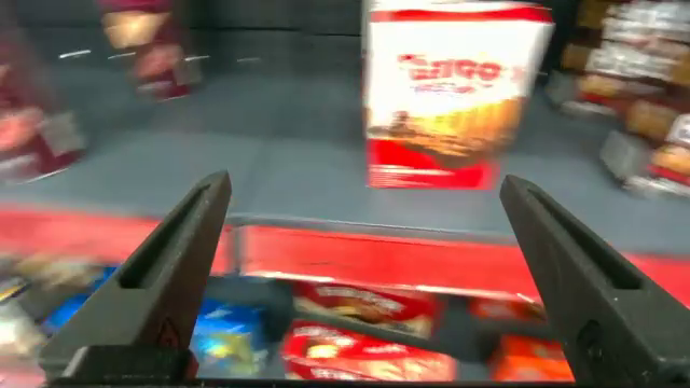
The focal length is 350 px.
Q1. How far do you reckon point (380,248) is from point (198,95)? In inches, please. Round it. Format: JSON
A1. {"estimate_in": 13}

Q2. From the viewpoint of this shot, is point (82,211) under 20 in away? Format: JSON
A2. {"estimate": true}

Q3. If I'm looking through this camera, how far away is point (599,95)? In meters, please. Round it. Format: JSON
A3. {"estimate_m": 0.39}

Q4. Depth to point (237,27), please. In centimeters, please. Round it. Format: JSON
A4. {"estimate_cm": 47}

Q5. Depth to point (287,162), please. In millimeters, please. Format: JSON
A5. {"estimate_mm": 351}

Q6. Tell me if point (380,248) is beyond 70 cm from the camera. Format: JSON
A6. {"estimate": false}

